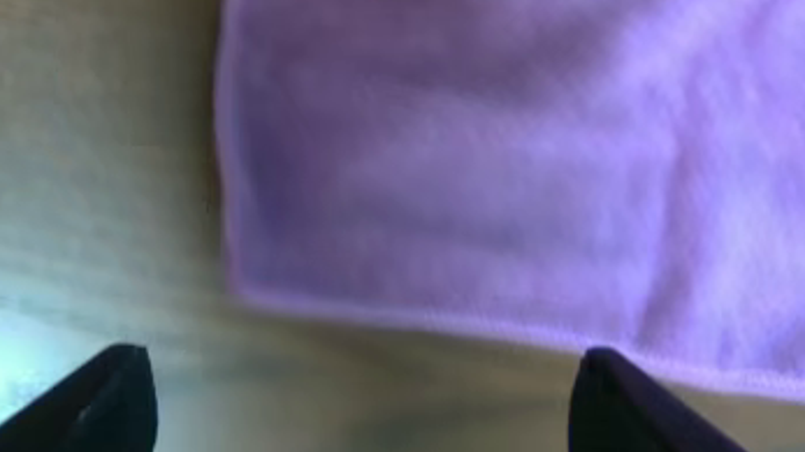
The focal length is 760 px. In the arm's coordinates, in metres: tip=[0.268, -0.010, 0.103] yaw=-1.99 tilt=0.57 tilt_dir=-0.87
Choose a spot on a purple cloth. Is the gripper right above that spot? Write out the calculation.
Purple cloth: at (636, 68)
Going straight down, the gripper lands at: (245, 266)
Error right in the image ≈ 0.120 m
Error up in the image ≈ 0.058 m
Image right, in the arm's axes = (cos(yaw), sin(yaw)) = (cos(-1.99), sin(-1.99)) = (-0.407, -0.913)
Image up, in the arm's axes = (-sin(yaw), cos(yaw)) = (0.913, -0.407)
Move = error right × image right + error up × image up = 0.120 × (-0.407, -0.913) + 0.058 × (0.913, -0.407) = (0.004, -0.133) m
New position = tip + move = (0.268, -0.010) + (0.004, -0.133) = (0.272, -0.143) m
Length of the move = √(0.004² + (-0.133)²) = 0.133 m
Lined up (within 0.02 m)? 0.133 ≥ 0.02, so no
